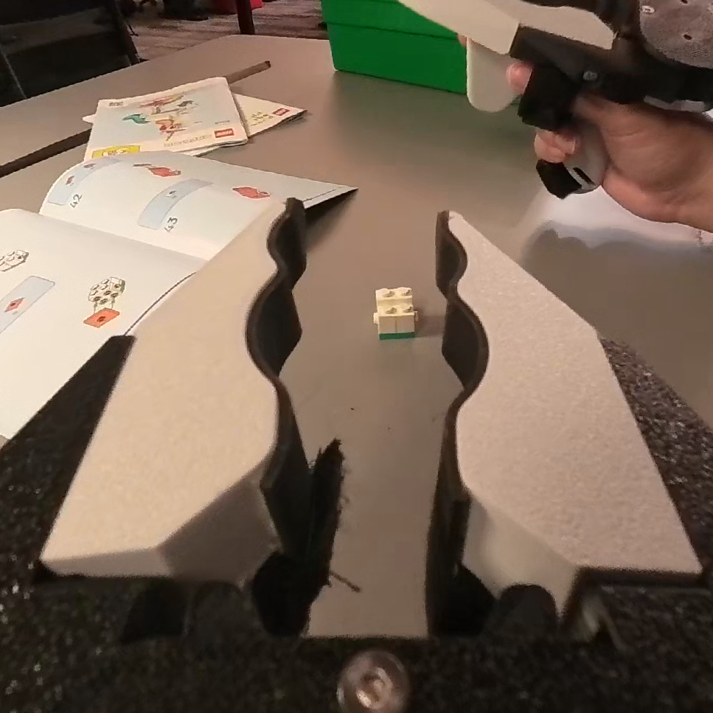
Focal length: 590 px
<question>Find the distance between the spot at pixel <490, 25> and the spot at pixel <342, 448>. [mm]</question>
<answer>around 192 mm</answer>
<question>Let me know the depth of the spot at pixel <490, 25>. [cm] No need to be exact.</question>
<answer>around 24 cm</answer>
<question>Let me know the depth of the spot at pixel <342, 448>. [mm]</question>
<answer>around 221 mm</answer>
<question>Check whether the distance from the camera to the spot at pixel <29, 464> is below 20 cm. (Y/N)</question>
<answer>Y</answer>
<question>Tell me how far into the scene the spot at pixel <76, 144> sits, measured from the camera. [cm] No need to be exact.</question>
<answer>around 50 cm</answer>
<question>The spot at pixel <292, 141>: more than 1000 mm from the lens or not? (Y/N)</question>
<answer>N</answer>
